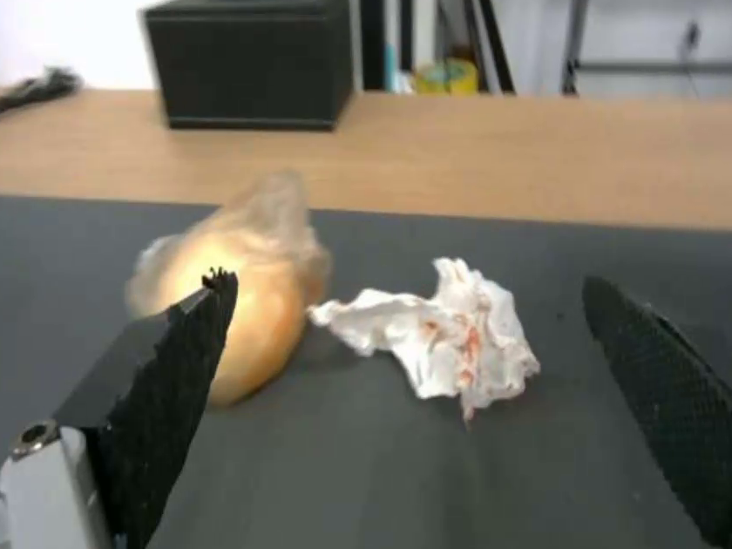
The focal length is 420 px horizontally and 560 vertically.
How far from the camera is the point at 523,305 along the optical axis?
0.241 m

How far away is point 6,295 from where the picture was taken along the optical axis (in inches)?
10.90

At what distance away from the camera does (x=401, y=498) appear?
15.9cm

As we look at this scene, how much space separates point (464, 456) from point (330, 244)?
150 millimetres

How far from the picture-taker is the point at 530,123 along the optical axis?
410mm

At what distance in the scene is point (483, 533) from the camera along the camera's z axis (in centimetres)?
15.2

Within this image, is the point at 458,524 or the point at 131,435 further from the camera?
the point at 458,524

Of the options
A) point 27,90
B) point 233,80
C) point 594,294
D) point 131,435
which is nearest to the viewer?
point 131,435

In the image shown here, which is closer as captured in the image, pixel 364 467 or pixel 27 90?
pixel 364 467

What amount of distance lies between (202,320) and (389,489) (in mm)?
93

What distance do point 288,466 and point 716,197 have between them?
33.1cm

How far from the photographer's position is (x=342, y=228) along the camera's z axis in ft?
0.983

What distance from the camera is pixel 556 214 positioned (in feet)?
0.992

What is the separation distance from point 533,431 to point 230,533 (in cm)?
12.8

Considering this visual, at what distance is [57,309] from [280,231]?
16.5 cm

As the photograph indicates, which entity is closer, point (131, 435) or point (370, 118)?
point (131, 435)

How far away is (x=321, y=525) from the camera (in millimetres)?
153

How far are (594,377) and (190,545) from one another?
0.186 metres

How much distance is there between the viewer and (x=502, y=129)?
407 millimetres

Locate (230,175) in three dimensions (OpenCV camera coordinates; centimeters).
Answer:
(-12.1, -6.6, 38.2)

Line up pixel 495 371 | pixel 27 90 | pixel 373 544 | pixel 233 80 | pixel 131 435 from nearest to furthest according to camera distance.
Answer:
pixel 131 435 → pixel 373 544 → pixel 495 371 → pixel 233 80 → pixel 27 90

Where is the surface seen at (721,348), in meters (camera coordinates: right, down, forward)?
(0.072, 0.011, 0.083)

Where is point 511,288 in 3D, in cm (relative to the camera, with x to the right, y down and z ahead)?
(8.7, 0.7, 25.1)
